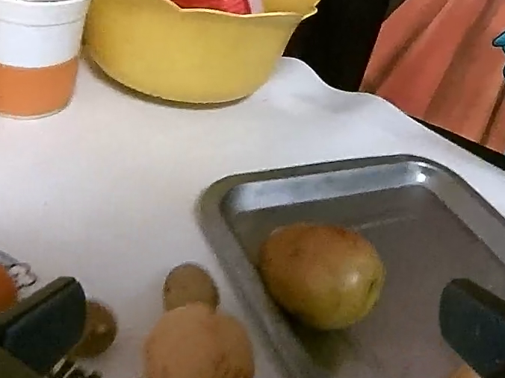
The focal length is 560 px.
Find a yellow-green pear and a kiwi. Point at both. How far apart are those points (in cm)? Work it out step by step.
Yellow-green pear: pixel (322, 275), depth ≈ 24.6 cm
Kiwi: pixel (191, 288), depth ≈ 24.5 cm
Difference across the image ≈ 6.0 cm
Depth difference = 24.6 - 24.5 = 0.1 cm
Straight-line distance = √(difference across the image² + depth difference²) = √(6.0² + 0.1²) = 6.0 cm
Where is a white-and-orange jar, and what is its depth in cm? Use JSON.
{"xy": [27, 50], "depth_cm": 33.4}
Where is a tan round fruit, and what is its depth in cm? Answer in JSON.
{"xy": [199, 359], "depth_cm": 19.8}
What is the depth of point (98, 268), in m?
0.27
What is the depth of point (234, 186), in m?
0.34
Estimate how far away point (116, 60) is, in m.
0.41
